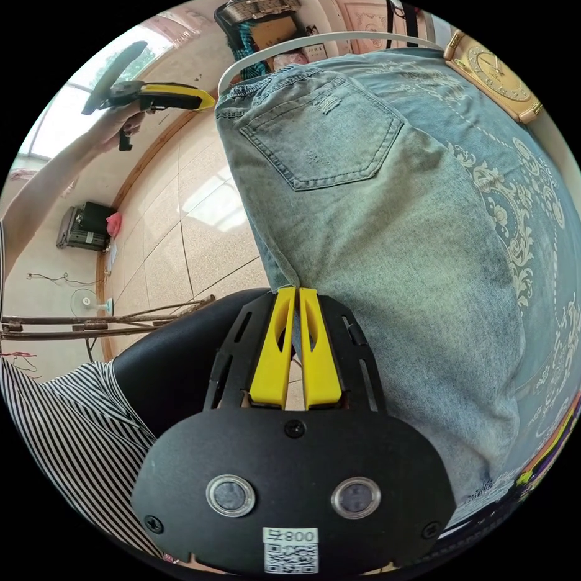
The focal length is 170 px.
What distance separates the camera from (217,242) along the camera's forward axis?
109.5 cm

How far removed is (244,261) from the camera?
100.3 centimetres

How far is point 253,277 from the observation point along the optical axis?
38.25 inches

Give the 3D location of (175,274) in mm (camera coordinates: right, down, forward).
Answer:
(-948, -139, 1253)

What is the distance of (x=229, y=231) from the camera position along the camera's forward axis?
1063 millimetres

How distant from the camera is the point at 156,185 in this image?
1.624m

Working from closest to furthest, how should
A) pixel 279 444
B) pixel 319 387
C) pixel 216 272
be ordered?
pixel 279 444 < pixel 319 387 < pixel 216 272

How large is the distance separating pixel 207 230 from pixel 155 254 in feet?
2.625

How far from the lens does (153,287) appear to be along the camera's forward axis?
54.53 inches

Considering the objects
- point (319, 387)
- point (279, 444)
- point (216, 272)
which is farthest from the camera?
point (216, 272)

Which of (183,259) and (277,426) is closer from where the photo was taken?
(277,426)

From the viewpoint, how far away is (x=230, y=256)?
104.4 centimetres

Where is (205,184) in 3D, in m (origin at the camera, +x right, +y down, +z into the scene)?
(-0.729, -0.897, 1.223)

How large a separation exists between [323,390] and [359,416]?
0.018m

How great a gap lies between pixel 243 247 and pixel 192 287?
51.2 cm

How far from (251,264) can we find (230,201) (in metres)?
0.523

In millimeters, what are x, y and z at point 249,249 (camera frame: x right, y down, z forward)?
(-240, -243, 995)

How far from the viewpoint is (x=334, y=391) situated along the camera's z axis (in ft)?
0.197

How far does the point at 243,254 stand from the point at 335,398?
1032mm

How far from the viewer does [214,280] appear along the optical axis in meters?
1.079

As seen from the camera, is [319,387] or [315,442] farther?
[319,387]

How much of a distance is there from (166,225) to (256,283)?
1.255 meters
